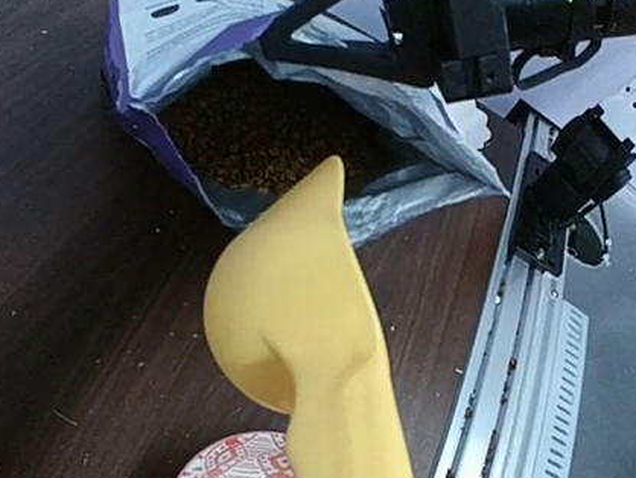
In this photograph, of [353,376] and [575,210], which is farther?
[575,210]

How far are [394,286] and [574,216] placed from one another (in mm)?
264

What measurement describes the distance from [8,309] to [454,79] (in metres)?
0.32

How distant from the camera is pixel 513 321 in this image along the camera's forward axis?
18.17 inches

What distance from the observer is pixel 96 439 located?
0.950 ft

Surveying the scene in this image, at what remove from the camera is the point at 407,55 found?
210mm

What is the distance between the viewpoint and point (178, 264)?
0.38 meters

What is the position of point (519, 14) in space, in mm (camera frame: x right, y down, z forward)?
(83, -95, 190)

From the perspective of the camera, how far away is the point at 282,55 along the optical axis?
22.3 centimetres

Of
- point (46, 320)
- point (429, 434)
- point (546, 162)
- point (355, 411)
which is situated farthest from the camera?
point (546, 162)

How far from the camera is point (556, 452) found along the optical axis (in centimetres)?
38.8

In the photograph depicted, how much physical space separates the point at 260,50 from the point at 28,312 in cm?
24.0

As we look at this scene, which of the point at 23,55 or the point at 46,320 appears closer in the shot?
the point at 46,320

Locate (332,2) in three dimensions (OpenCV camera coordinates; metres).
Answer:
(0.005, -0.101, 0.204)

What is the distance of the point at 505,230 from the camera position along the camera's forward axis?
0.54 metres

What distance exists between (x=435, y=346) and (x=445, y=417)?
0.06m

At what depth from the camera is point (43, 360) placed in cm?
30.5

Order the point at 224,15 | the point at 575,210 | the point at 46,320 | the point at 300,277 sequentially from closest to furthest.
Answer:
the point at 300,277
the point at 224,15
the point at 46,320
the point at 575,210

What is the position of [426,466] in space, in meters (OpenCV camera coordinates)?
(0.079, 0.170, 0.350)

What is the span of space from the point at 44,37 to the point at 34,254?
277 mm

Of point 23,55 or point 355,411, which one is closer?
point 355,411

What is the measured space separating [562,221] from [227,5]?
44.8 cm

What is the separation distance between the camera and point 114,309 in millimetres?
344
